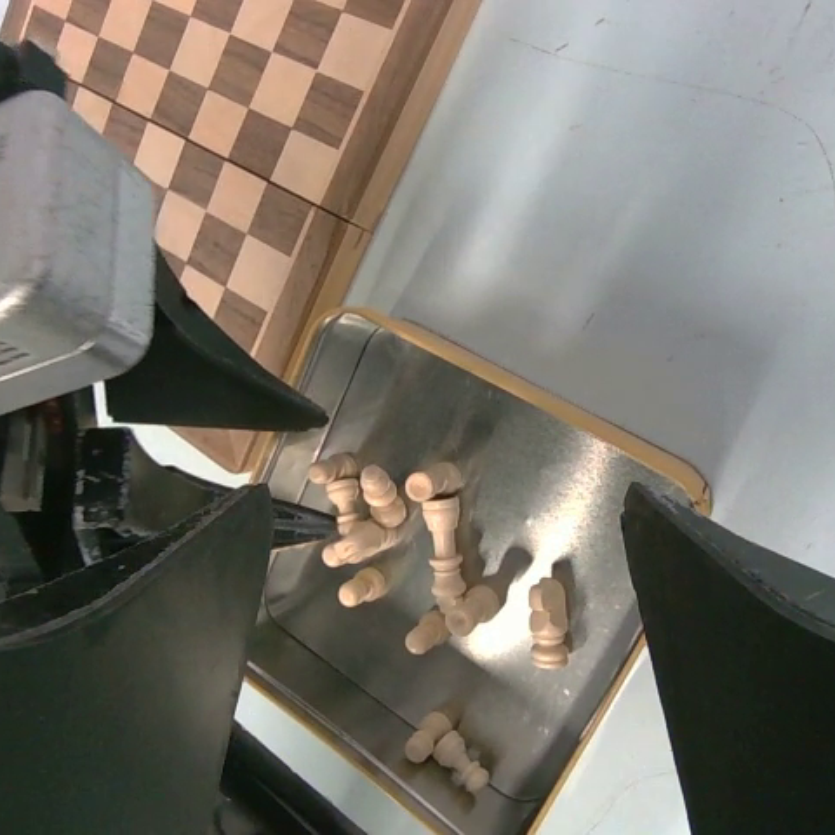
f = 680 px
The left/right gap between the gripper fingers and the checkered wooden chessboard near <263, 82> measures 0.094 m to the left.
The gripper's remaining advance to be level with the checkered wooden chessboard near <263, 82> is 0.267 m.
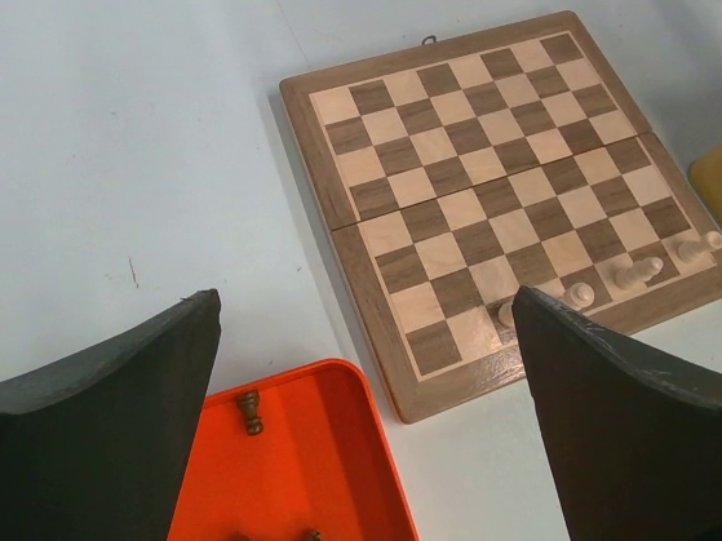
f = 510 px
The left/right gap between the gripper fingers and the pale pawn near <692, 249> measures 0.243 m to the right.
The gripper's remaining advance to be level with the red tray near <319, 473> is 0.007 m.
